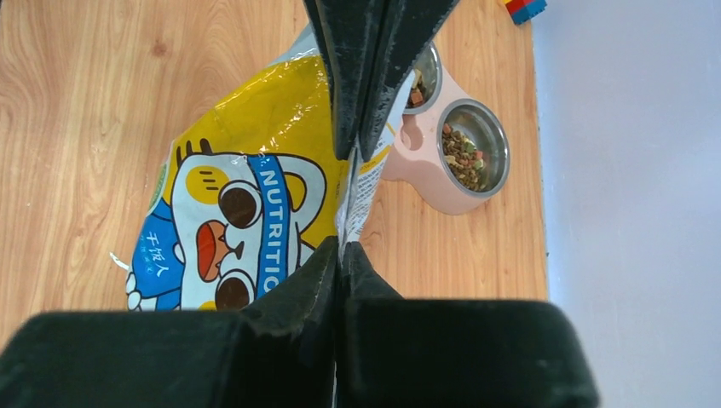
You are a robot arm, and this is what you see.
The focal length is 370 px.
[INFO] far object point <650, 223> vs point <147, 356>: Point <650, 223>.
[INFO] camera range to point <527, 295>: 58 centimeters.
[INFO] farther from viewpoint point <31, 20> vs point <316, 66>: Point <31, 20>.
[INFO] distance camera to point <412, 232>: 48 centimeters.
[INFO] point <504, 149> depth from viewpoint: 51 centimeters.
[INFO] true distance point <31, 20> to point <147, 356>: 41 centimeters.
